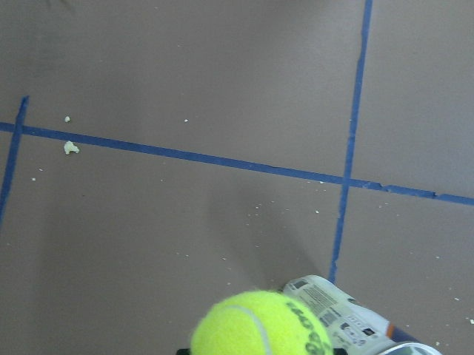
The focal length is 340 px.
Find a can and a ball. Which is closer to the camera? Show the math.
Can: pixel (358, 330), depth: about 25.8 cm
Ball: pixel (254, 322), depth: about 15.3 cm
Depths: 15.3 < 25.8
Closer to the camera: ball
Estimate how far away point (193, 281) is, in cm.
41.3
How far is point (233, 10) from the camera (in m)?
0.43
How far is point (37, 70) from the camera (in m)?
0.40
